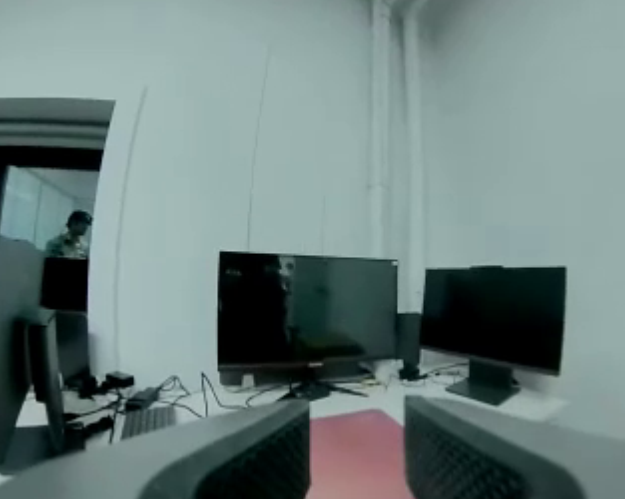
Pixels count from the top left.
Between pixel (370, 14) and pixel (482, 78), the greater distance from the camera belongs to pixel (370, 14).
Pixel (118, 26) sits 1.046 m from the camera.
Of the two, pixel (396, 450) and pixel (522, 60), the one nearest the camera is pixel (396, 450).
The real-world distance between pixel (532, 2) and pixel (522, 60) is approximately 0.322 m.
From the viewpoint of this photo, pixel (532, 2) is 0.912 m away.
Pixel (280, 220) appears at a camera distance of 1.204 m.
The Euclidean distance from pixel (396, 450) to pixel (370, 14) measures 2.005 m.
